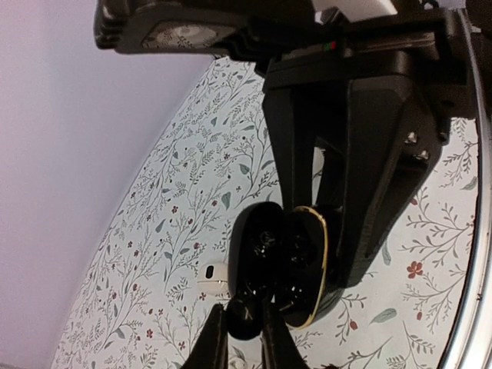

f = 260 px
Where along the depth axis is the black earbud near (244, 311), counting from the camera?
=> about 8.4 centimetres
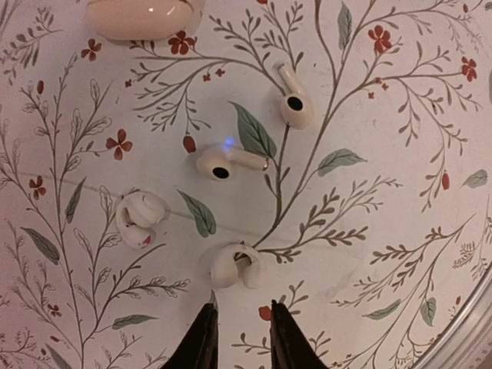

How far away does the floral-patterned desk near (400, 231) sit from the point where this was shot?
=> about 13.0 centimetres
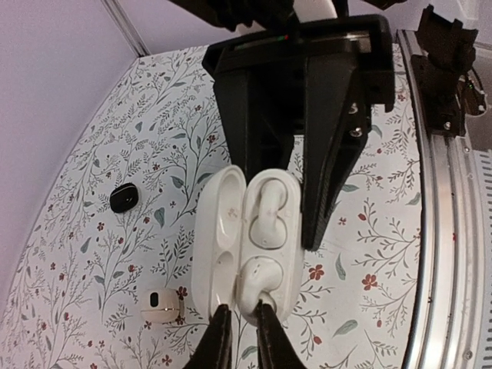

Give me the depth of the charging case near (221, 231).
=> about 9.6 centimetres
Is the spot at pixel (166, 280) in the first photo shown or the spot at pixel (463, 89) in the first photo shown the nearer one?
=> the spot at pixel (463, 89) in the first photo shown
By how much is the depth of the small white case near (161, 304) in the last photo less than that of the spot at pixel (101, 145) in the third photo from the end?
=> 32.2 centimetres
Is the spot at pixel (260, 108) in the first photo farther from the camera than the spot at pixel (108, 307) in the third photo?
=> yes
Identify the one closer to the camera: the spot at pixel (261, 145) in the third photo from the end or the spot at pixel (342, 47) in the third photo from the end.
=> the spot at pixel (342, 47) in the third photo from the end
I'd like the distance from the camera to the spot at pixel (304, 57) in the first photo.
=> about 9.9 centimetres
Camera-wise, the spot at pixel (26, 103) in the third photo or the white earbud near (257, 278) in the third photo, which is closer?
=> the white earbud near (257, 278) in the third photo
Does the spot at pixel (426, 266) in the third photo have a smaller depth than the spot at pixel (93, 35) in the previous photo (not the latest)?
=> no
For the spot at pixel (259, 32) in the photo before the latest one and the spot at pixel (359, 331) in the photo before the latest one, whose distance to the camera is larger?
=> the spot at pixel (359, 331) in the photo before the latest one
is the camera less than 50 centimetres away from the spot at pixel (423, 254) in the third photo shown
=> yes
